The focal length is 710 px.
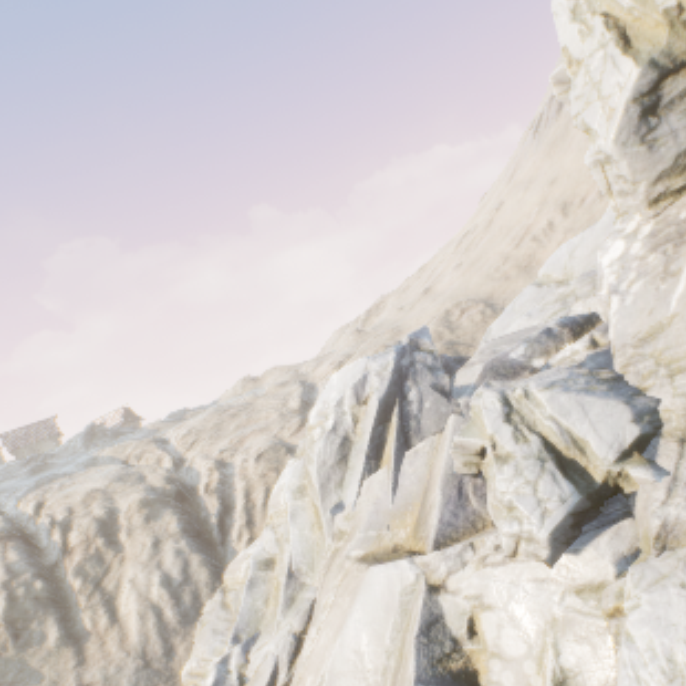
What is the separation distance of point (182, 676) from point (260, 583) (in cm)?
420

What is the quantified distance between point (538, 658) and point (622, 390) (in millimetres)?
7260

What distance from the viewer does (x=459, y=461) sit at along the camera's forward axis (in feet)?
67.0

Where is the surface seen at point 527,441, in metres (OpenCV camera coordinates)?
(4.94, 2.70, 18.21)

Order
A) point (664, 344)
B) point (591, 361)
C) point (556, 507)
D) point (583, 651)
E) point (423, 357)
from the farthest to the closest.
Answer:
point (423, 357) → point (591, 361) → point (664, 344) → point (556, 507) → point (583, 651)

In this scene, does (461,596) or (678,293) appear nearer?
(461,596)

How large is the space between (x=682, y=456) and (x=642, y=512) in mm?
1572

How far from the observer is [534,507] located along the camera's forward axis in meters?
17.0

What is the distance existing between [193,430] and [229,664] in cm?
2772

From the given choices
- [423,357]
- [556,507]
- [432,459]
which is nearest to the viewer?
[556,507]

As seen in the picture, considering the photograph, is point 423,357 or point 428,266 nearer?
point 423,357

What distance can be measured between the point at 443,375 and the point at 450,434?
2.56 meters

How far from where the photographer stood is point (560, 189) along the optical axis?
5462cm

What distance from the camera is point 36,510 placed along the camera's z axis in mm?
40808

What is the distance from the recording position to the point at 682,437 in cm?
1603

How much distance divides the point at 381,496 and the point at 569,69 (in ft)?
52.8

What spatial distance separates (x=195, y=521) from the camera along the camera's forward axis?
116 ft

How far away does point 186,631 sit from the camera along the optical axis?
1037 inches

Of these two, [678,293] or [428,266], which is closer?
[678,293]

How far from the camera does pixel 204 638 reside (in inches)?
991

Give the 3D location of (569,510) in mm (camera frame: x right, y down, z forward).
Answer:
(5552, 4121, 16382)

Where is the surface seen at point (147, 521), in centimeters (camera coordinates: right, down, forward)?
(-930, 881, 3397)

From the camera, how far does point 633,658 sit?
12887 mm
